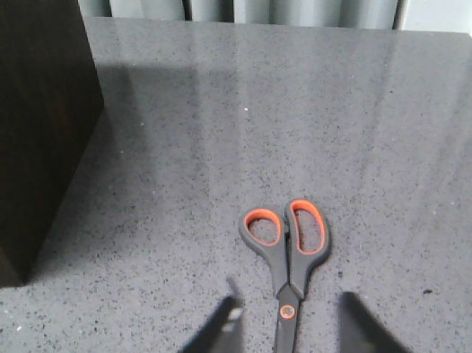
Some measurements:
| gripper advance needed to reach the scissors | 210 mm |
